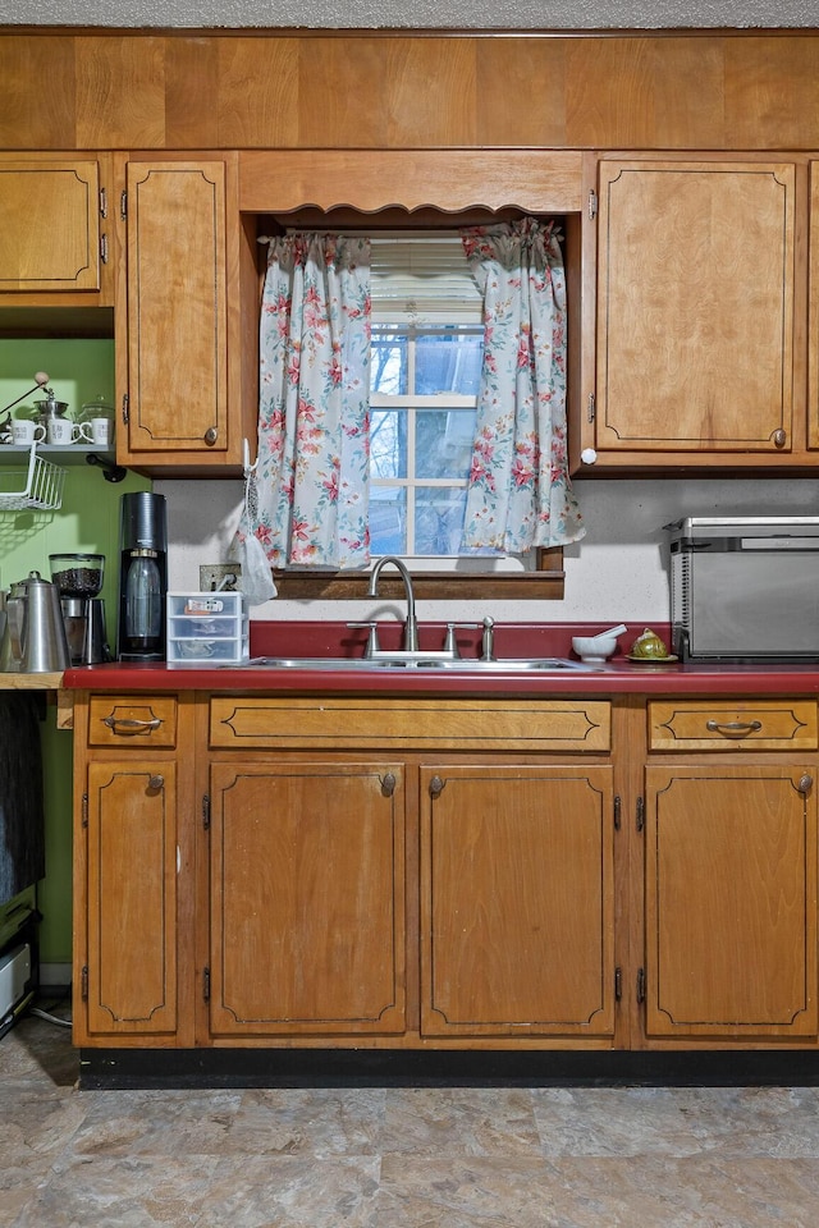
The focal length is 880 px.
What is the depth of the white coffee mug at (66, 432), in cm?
246.1
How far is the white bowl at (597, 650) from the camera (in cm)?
251.2
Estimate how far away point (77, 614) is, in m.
2.441
